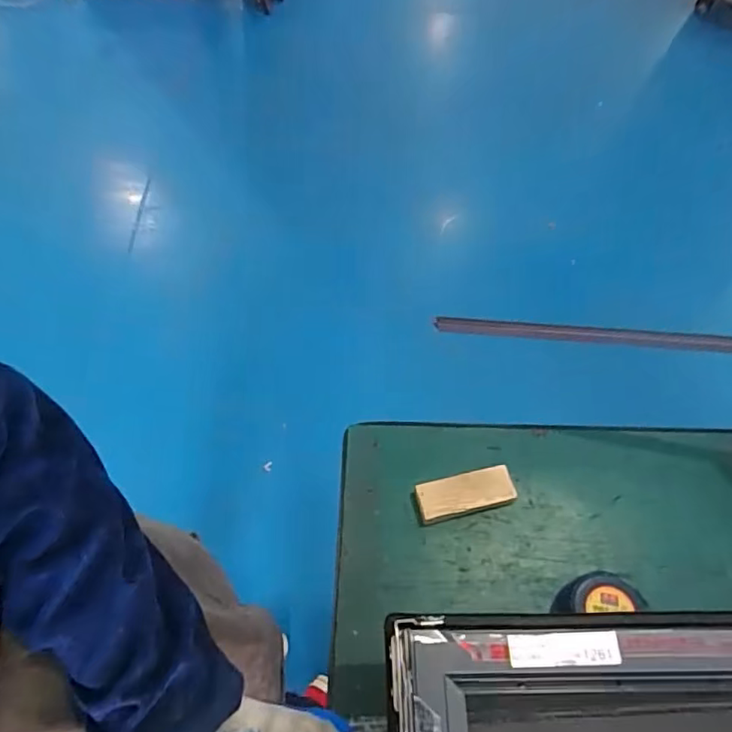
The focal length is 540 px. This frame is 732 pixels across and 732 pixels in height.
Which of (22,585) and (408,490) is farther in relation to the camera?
(408,490)

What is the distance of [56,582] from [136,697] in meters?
0.082

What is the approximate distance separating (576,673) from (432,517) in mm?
198

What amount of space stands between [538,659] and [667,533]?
0.253m

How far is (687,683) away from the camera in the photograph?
0.349 metres

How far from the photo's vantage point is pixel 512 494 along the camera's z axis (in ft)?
1.747

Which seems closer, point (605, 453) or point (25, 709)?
point (25, 709)

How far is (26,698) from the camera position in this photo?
0.333m

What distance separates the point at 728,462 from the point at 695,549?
0.106 metres

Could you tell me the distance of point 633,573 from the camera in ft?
1.652

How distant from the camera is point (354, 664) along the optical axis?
476 mm

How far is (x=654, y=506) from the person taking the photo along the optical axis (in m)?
0.541

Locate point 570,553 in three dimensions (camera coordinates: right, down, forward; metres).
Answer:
(0.196, 0.179, 0.519)

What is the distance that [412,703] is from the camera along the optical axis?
33.9 centimetres

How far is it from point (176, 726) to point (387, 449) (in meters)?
0.326

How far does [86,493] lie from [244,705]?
0.171 meters

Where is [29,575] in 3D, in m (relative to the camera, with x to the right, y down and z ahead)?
(-0.192, 0.120, 0.310)

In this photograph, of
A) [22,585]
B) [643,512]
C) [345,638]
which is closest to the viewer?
[22,585]

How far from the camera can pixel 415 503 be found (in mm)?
547

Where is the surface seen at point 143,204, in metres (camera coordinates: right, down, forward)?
(-0.761, -0.553, 1.861)

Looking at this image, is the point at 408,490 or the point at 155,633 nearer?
the point at 155,633

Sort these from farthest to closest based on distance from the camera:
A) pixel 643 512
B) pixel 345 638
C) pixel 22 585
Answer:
pixel 643 512 > pixel 345 638 > pixel 22 585

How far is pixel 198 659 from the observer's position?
0.355 m
